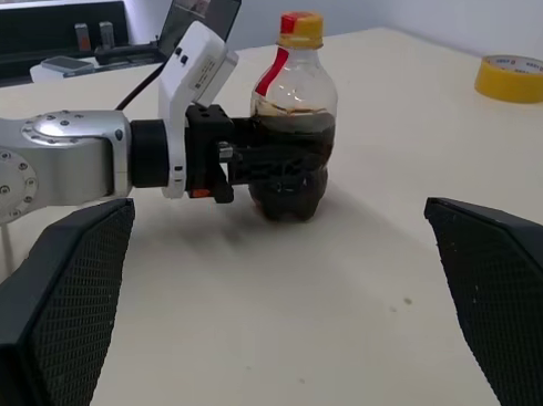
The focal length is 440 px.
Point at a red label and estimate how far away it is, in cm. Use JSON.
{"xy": [282, 54], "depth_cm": 32.2}
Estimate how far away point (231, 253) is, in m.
0.343
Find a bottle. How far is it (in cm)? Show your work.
Location: (294, 97)
Edges: (285, 218), (301, 13)
Apparent span = sqrt((301 - 285)^2 + (218 - 13)^2) = 206 px
True span: about 15.9 cm
Depth = focal length * true span / apparent span = 440 * 15.9 / 206 = 34.0 cm
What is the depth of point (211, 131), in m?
0.303
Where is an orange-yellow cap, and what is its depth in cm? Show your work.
Location: (301, 27)
Edges: (280, 30), (323, 30)
Apparent span = 323 - 280 = 43 px
True span: about 3.0 cm
Depth = focal length * true span / apparent span = 440 * 3.0 / 43 = 30.7 cm
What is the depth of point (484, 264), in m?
0.080
